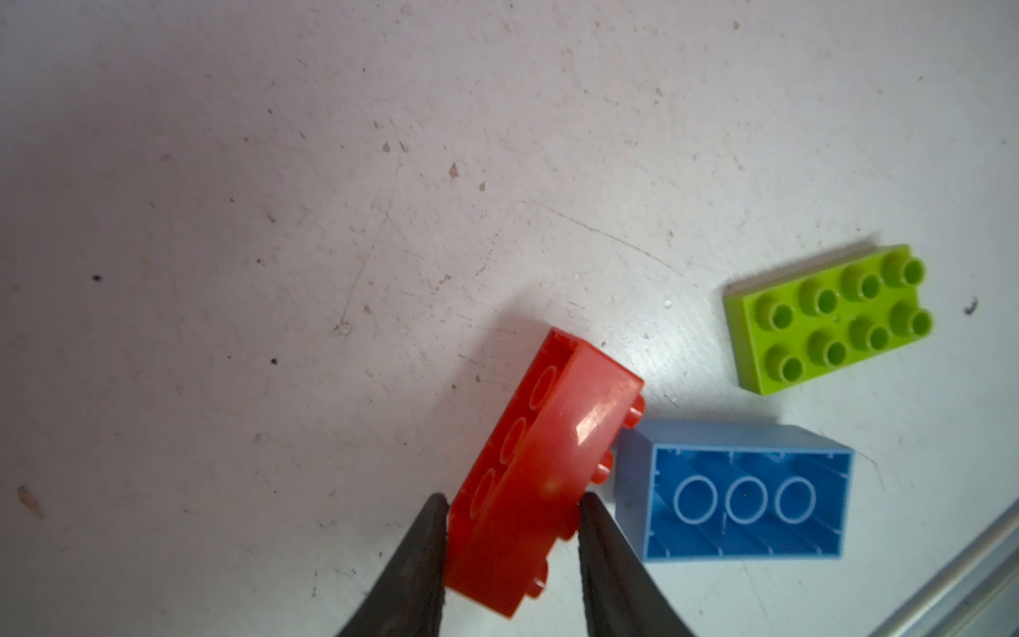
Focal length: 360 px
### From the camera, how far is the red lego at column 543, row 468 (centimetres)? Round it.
Somewhere near 8 cm.

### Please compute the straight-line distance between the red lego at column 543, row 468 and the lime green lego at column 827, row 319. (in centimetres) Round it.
Roughly 11 cm.

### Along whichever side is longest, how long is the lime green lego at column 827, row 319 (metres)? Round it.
0.07 m or so.

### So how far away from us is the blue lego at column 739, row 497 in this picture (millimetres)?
105 mm, roughly.

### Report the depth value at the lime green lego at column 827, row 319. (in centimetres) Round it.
Around 12 cm.

